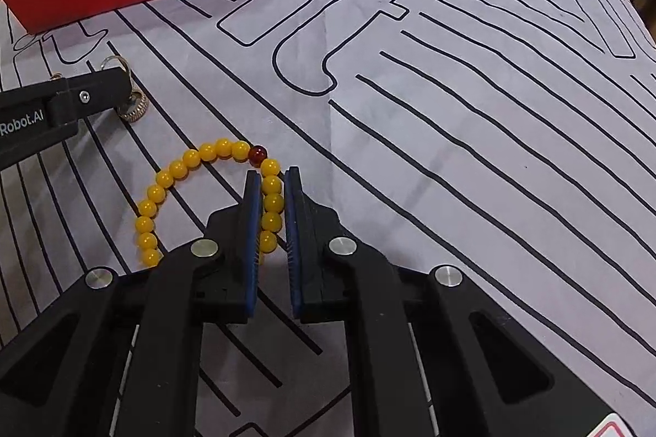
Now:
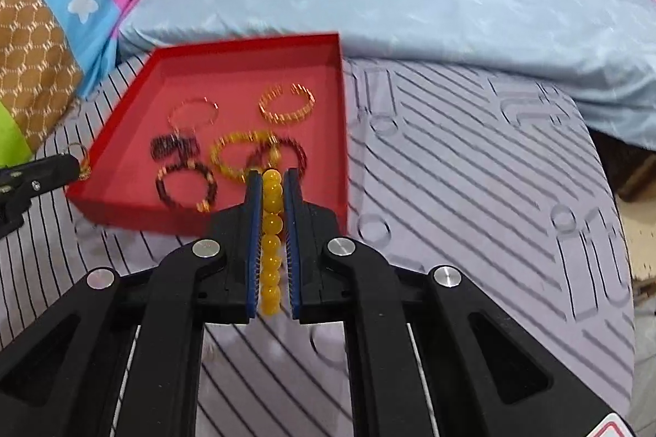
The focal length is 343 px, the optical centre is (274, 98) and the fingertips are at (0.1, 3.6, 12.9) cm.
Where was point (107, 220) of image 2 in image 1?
[44, 19]
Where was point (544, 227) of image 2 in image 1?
out of view
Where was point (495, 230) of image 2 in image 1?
out of view
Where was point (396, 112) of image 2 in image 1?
out of view
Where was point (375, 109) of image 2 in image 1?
out of view
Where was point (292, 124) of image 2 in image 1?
out of view
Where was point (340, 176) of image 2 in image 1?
out of view
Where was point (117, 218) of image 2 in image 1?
[53, 4]
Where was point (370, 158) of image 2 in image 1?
out of view
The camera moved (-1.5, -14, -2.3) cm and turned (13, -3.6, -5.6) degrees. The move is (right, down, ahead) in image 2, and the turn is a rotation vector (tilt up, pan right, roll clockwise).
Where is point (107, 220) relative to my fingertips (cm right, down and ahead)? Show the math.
Same point in image 1: (44, 19)
Lens distortion: too large to triangulate
Depth by eye ≈ 27.0 cm
Right of the camera ≈ -15.2 cm
Down from the camera ≈ 11.1 cm
Offset = (right, down, depth) − fingertips = (-15.2, 11.1, 27.0) − (0.1, 3.6, 12.9) = (-15.3, 7.5, 14.1) cm
Would the fingertips close on that exact spot? no
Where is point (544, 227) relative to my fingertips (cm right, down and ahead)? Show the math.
Same point in image 1: out of view, so can't triangulate
Depth by eye ≈ 20.2 cm
Right of the camera ≈ 22.5 cm
Down from the camera ≈ 10.8 cm
Offset = (right, down, depth) − fingertips = (22.5, 10.8, 20.2) − (0.1, 3.6, 12.9) = (22.4, 7.2, 7.3) cm
Would the fingertips close on that exact spot? no
